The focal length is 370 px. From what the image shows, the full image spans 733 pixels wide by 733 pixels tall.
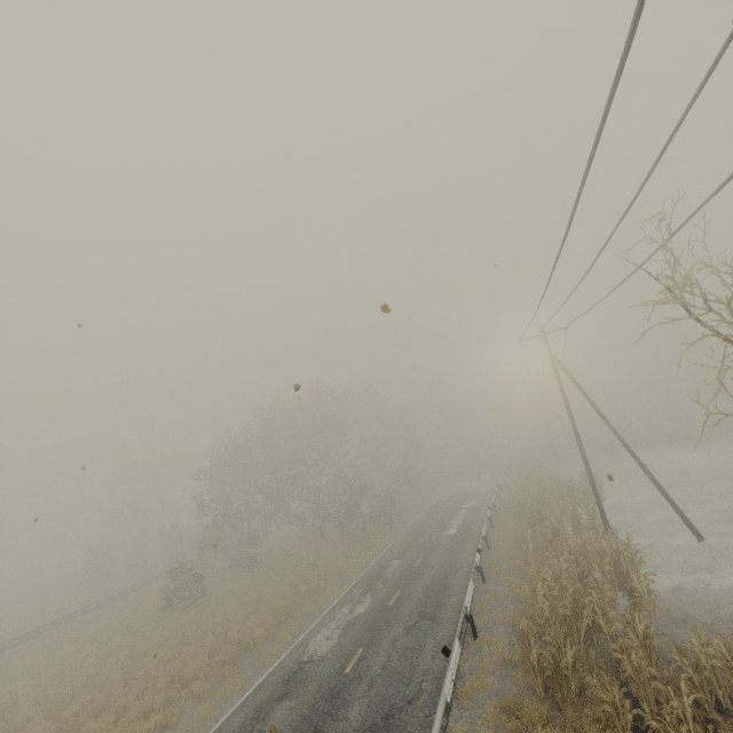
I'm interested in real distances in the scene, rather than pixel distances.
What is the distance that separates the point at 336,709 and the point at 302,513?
30104 mm

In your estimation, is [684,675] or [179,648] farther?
[179,648]

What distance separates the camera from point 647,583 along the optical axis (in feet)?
42.4

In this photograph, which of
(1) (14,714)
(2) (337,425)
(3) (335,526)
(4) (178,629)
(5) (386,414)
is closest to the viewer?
(1) (14,714)

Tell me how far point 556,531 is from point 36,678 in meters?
27.5

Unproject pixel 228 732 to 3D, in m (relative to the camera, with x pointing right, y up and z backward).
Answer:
(-4.24, -11.25, -11.27)

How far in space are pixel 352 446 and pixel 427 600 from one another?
34.9 metres

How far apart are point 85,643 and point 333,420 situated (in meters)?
22.9

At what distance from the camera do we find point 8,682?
1900 centimetres

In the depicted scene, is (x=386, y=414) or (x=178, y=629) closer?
(x=178, y=629)

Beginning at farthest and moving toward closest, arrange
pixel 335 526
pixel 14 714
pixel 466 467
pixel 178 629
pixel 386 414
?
1. pixel 466 467
2. pixel 386 414
3. pixel 335 526
4. pixel 178 629
5. pixel 14 714

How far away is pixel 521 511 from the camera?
2595 cm

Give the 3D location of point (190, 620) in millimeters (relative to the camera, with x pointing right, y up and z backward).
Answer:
(-10583, -15271, -22062)

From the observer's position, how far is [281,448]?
111ft

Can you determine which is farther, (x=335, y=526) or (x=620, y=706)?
(x=335, y=526)

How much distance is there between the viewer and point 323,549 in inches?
1243

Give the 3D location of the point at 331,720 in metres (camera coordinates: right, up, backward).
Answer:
(-1.01, -10.27, -10.62)

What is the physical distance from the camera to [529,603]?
46.8 feet

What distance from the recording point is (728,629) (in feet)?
37.6
